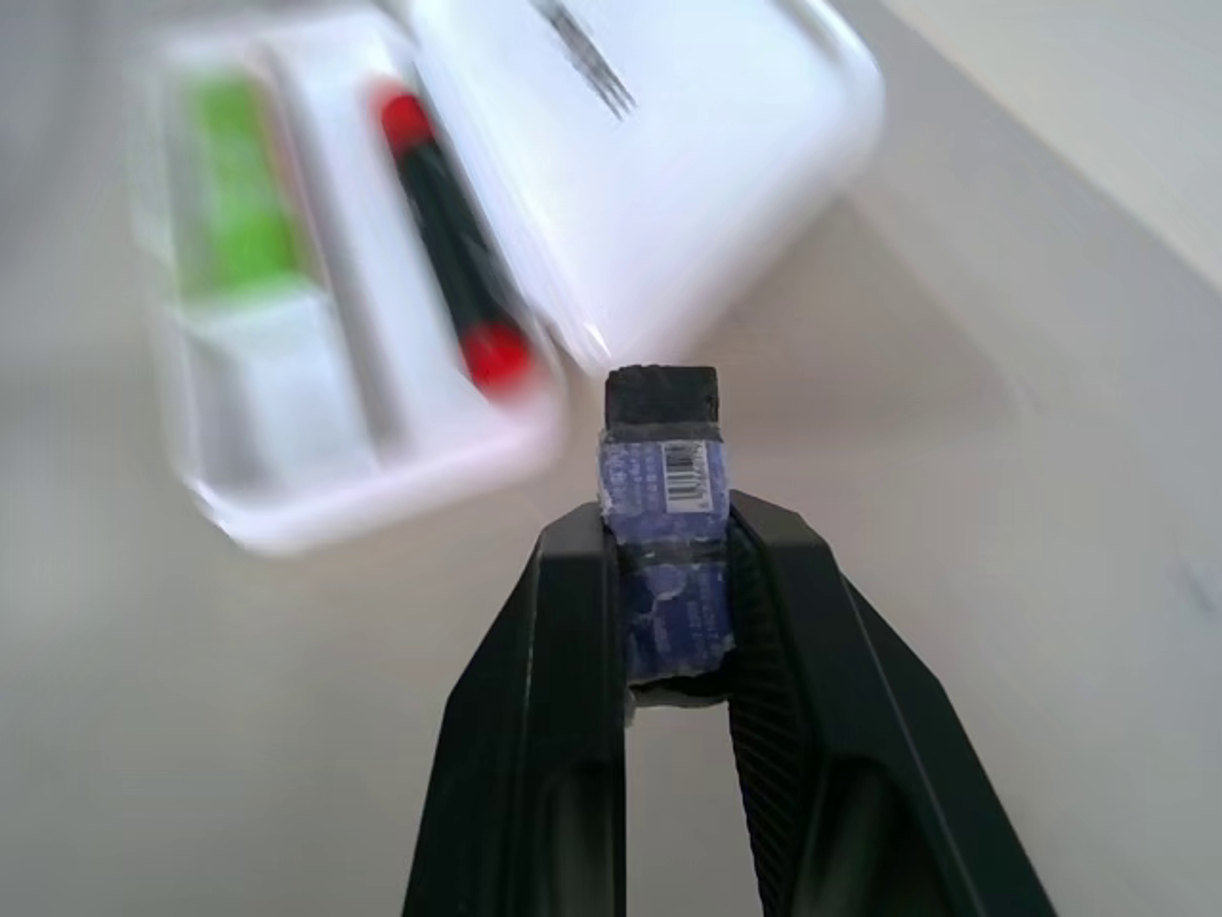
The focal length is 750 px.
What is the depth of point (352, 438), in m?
0.197
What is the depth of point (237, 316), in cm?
20.8
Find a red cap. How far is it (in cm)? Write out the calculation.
Location: (493, 348)
Edge pixels: (486, 324), (507, 387)
Size in the image = √((507 - 486)² + (387 - 324)²) = 66 px
Physical size ≈ 1.7 cm
Distance = focal length · physical size / size in the image = 750 · 1.7 / 66 = 19.3 cm
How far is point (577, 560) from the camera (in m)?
0.075
